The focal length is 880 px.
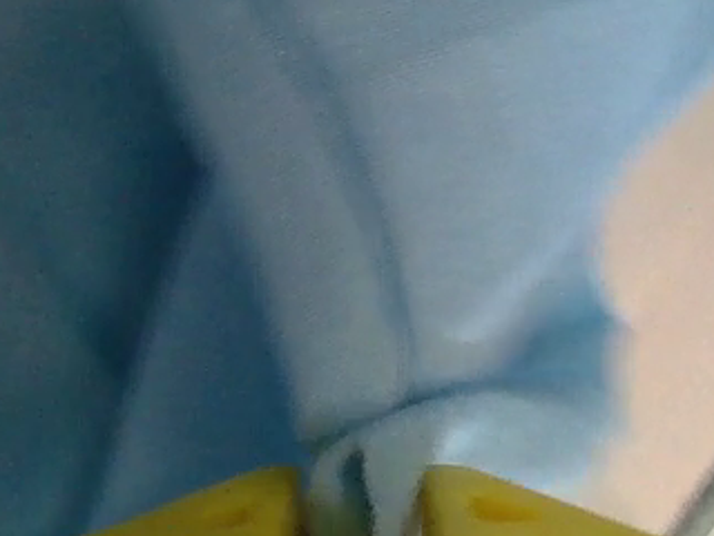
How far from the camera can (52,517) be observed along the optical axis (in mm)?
163

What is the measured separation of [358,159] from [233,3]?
31 mm

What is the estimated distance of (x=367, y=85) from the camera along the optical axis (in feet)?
0.444

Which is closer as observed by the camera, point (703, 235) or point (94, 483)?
point (94, 483)

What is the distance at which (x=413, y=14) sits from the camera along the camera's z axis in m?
0.140

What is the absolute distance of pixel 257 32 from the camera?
130mm

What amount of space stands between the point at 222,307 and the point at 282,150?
0.106ft

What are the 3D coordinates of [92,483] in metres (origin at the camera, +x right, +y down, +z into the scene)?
(-0.049, 0.039, 0.164)

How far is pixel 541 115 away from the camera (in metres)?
0.164

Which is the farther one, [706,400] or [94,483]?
[706,400]

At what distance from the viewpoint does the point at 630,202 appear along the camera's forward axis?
22.2cm

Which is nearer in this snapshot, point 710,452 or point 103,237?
point 103,237

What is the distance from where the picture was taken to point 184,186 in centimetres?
15.3

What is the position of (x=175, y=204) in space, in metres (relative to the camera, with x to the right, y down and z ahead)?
(-0.032, -0.011, 0.153)

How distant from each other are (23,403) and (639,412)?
176mm

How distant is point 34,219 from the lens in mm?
141

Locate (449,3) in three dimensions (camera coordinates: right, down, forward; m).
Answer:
(0.016, -0.044, 0.144)

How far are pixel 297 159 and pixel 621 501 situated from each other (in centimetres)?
18.7

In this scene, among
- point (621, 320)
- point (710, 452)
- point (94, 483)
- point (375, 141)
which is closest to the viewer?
point (375, 141)

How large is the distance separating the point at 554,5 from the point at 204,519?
0.116 metres

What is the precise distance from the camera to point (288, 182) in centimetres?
12.7

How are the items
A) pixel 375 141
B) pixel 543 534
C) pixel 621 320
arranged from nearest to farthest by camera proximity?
pixel 543 534 → pixel 375 141 → pixel 621 320
